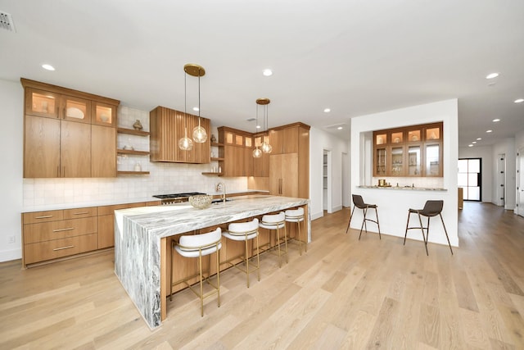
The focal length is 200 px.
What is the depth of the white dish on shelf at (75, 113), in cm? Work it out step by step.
Opposite edges: (66, 111), (84, 114)
True size ≈ 30.0 cm
Size in the image = √((84 - 66)² + (114 - 111)²) = 18 px
Depth = focal length · true size / size in the image = 200 · 30.0 / 18 = 333.3 cm
